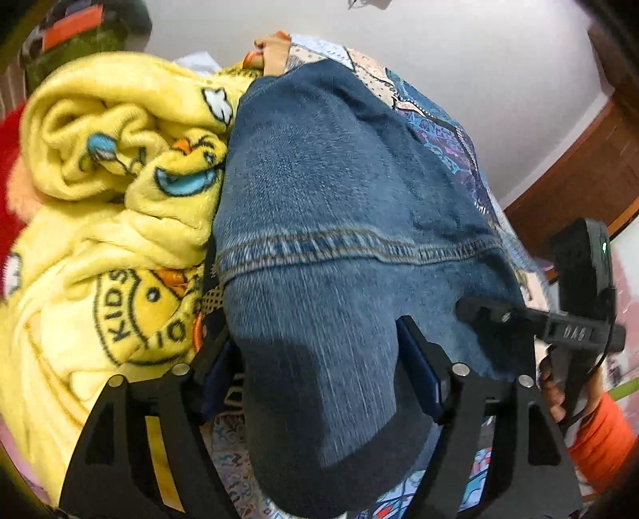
Q: Find the yellow fleece blanket. Give the pixel, then the depth in millimetres. Answer in JSON.
A: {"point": [119, 159], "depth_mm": 124}
Q: Quick one: depth of the point at [351, 287] in millimetres? No need to be exact. Answer in JSON.
A: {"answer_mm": 90}
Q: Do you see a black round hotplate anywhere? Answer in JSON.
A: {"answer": false}
